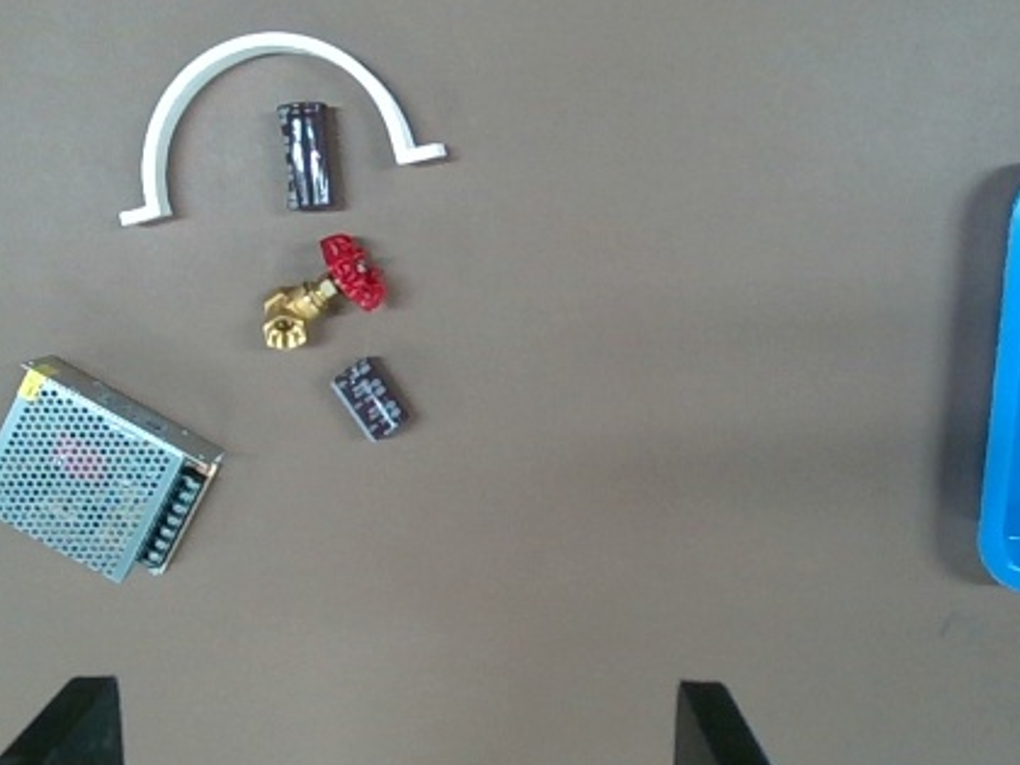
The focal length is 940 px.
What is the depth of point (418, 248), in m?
0.586
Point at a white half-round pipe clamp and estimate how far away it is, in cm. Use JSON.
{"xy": [210, 64], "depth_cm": 55.5}
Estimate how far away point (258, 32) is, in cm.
56.8
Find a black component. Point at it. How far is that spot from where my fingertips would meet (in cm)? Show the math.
Where the fingertips would meet: pixel (398, 733), depth ≈ 16.4 cm
Black component: pixel (307, 122), depth ≈ 55.4 cm
Ahead = object depth - fingertip depth = 55.4 - 16.4 = 39.0 cm
Right of the fingertips ≈ -7.8 cm
Down from the fingertips ≈ -21.2 cm
Distance = √(ahead² + right² + down²) = √(39.0² + (-7.8)² + (-21.2)²) = 45.1 cm
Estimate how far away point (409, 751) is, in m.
0.647
